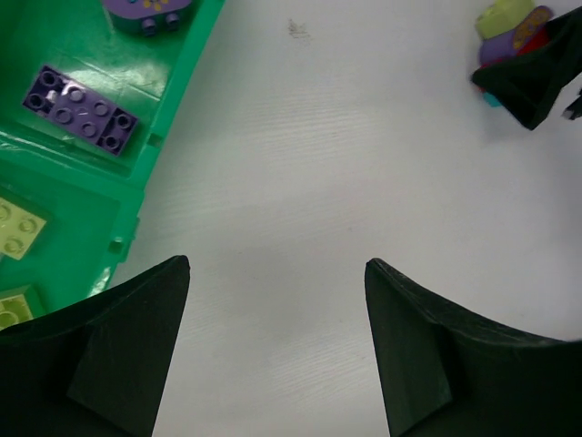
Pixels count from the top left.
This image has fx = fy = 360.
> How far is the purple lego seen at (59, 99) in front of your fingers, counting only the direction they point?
approx. 12.0 centimeters
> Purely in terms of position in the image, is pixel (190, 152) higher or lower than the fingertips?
higher
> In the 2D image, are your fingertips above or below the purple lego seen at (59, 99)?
below
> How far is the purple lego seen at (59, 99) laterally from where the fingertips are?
14.0 centimeters left
